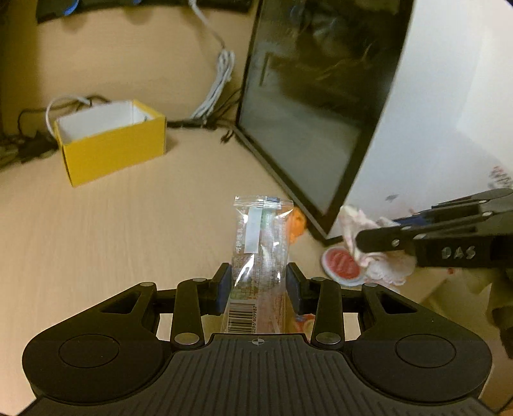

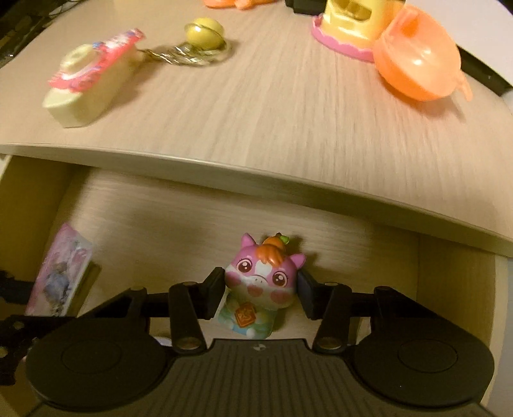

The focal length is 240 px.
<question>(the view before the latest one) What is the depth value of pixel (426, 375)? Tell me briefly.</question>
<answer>About 38 mm.</answer>
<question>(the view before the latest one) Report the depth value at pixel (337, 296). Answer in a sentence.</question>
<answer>I'd estimate 86 mm.</answer>
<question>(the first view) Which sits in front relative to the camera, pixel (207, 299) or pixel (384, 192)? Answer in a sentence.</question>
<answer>Pixel (207, 299) is the nearer one.</answer>
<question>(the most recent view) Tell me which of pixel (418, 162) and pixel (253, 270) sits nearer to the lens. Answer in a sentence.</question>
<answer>Pixel (418, 162) is closer.</answer>
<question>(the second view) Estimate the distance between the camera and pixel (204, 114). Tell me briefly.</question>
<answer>Somewhere near 105 mm.</answer>
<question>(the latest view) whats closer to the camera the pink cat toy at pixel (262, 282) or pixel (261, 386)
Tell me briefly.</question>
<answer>Looks like pixel (261, 386).</answer>
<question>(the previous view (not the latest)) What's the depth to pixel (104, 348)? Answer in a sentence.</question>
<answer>Its depth is about 47 mm.</answer>
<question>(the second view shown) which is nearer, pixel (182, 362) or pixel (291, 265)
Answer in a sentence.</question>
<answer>The closer one is pixel (182, 362).</answer>
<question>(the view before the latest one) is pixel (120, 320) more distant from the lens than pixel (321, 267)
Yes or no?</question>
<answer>No.</answer>
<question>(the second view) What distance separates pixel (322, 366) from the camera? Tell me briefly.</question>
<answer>Depth: 48 mm.</answer>
